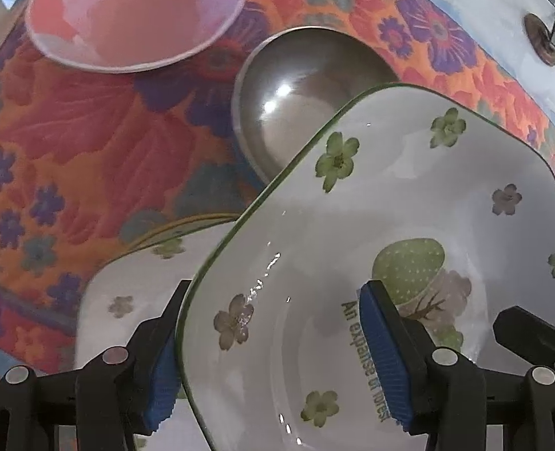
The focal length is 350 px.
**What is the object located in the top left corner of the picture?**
It is part of a pink, rounded dish that resembles a bowl.

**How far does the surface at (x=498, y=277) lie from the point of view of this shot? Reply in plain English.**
4.7 inches or so.

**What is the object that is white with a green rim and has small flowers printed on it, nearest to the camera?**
A floral plate

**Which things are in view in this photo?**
The photo shows white plates with green rims and printed flowers, a shiny metal bowl, part of a pink dish, a colourful floral cloth and parts of a dark gripper.

